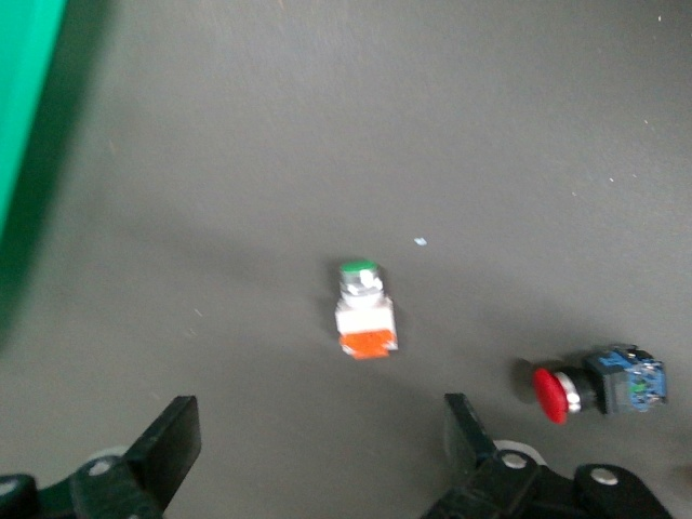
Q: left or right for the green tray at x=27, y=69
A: left
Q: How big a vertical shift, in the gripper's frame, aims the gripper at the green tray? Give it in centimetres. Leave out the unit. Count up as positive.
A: +17.1
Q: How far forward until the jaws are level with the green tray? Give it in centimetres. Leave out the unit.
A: 10.2
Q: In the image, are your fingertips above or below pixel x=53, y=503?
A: above
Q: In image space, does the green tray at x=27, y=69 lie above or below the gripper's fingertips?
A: above
